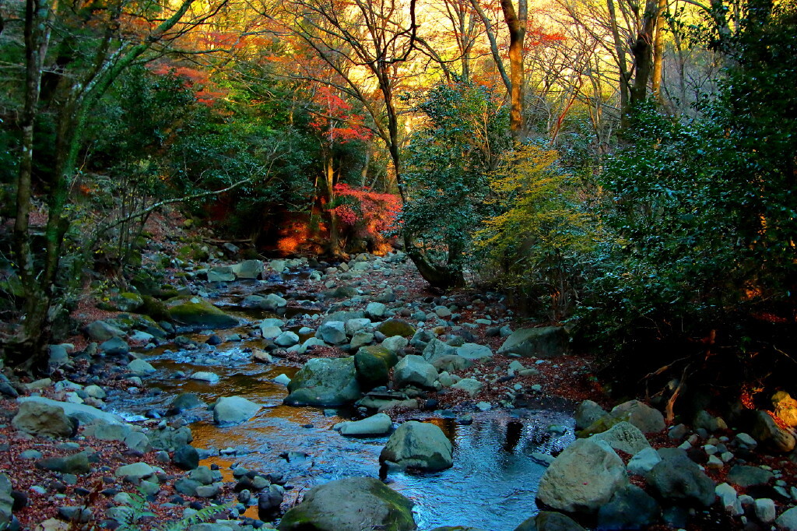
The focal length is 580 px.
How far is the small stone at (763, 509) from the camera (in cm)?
440.8
